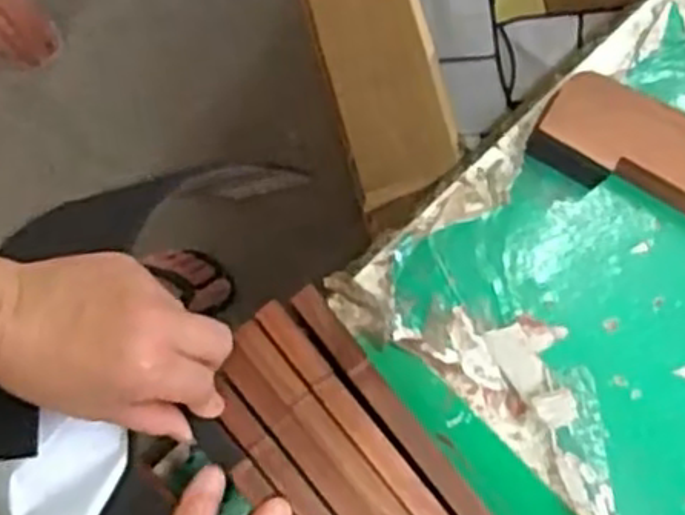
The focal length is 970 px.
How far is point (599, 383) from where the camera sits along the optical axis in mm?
589

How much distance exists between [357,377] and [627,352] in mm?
173

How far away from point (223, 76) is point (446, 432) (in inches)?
32.44

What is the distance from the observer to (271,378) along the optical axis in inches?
21.12

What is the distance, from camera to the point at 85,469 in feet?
1.667

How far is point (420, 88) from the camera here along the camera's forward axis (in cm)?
75.6

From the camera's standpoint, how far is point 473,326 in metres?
0.593

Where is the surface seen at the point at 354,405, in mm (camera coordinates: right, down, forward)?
(6, 82, 542)

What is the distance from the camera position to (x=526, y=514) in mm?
588

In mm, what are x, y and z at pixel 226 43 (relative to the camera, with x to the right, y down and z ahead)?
(-157, -290, 1302)

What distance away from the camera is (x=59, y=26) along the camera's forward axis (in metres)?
1.305

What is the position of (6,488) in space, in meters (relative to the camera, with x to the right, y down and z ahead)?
(-0.174, 0.119, 0.504)

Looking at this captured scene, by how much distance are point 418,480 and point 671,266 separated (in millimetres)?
214

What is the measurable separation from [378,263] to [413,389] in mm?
81

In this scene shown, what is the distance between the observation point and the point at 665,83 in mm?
631

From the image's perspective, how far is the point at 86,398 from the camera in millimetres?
472
